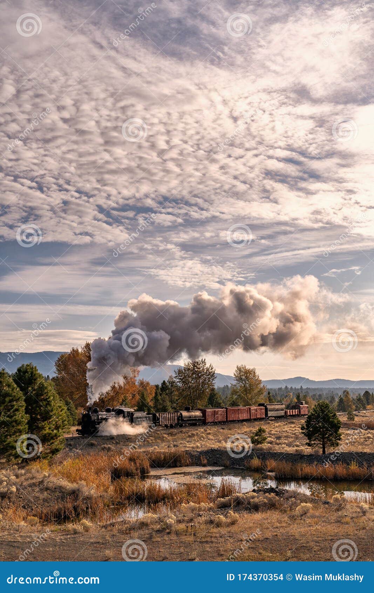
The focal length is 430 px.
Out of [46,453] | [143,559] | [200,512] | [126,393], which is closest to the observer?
[143,559]

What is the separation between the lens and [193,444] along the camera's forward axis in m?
45.3

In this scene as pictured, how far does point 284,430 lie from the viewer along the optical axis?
59469mm

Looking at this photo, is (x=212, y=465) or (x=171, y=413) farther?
(x=171, y=413)

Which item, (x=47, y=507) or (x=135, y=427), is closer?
(x=47, y=507)

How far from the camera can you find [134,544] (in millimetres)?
14602

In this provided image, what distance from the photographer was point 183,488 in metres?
25.3

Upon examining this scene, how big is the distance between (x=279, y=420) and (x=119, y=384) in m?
27.0

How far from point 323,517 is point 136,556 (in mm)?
8927

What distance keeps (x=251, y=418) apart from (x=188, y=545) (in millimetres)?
55986

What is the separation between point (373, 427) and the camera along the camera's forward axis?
6425 cm

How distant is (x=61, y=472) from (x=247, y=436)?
29.3 metres

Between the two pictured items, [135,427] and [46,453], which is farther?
[135,427]

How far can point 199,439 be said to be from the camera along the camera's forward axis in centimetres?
4947

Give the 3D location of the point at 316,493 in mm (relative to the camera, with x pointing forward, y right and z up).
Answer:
(25328, 7552, -11513)

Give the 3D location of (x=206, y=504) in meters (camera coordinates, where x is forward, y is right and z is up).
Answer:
(21.42, 0.97, -10.26)

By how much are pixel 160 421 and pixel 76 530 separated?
37.4 metres

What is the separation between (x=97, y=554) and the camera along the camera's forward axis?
13.6m

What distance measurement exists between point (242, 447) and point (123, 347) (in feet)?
58.5

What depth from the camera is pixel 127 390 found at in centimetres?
7181

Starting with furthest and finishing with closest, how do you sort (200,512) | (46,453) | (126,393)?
(126,393), (46,453), (200,512)

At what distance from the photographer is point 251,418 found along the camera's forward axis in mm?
68312
